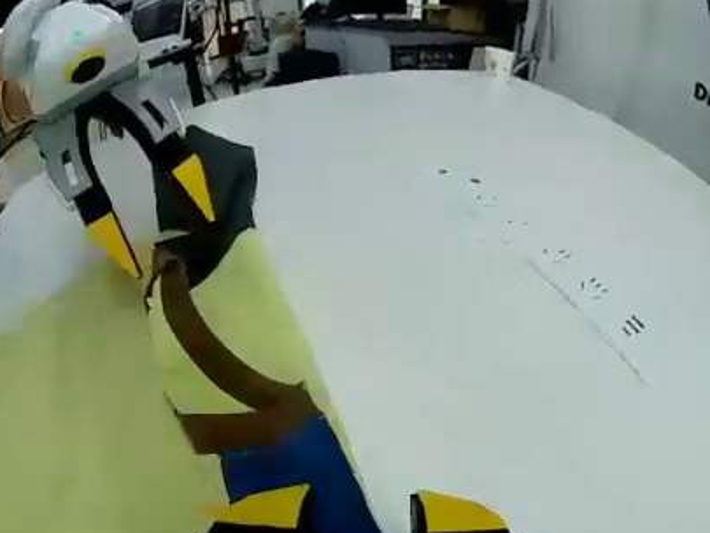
The depth of the spot at (579, 163) is 16.5 in.
Of the pair the spot at (288, 311) and the spot at (109, 146), the one farther out is the spot at (109, 146).
Behind the spot at (298, 121), at a greater camera distance, sits the spot at (626, 102), by 45.1 in.
From the lens, the spot at (507, 335) is about 8.3 in away.
From where the picture was taken, the spot at (379, 246) is about 10.8 in away.
